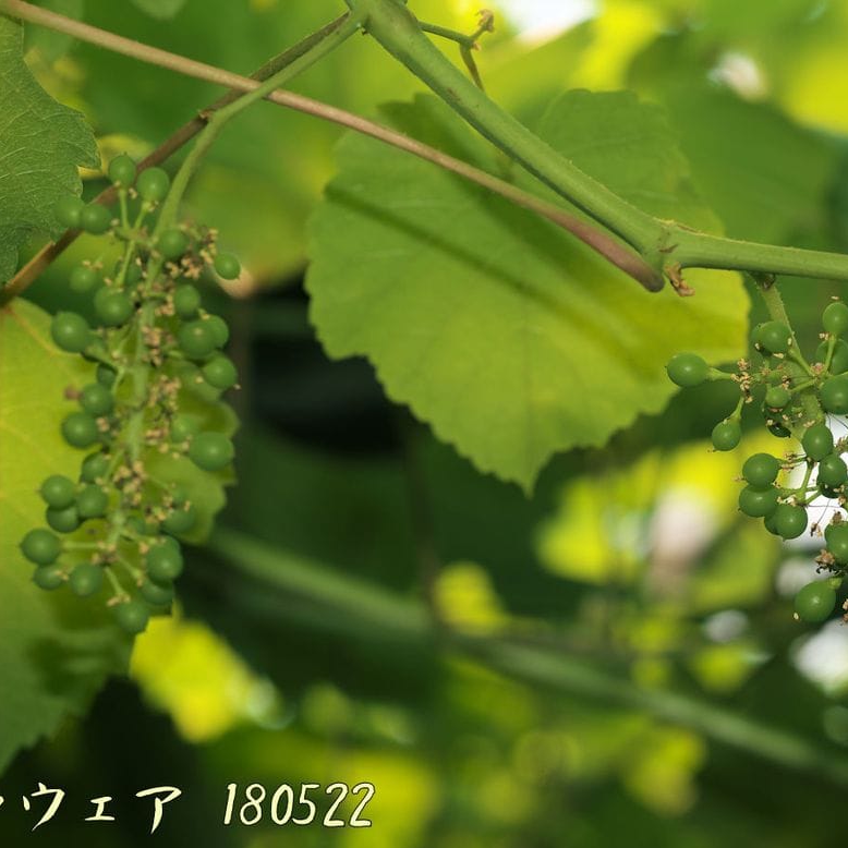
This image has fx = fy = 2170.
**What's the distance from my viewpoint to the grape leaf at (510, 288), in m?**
0.427

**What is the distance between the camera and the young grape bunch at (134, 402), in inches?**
13.6

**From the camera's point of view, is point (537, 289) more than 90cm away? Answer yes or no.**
No.

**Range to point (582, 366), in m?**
0.429

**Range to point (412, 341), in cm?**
42.9

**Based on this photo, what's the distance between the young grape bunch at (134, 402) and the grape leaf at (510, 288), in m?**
0.104

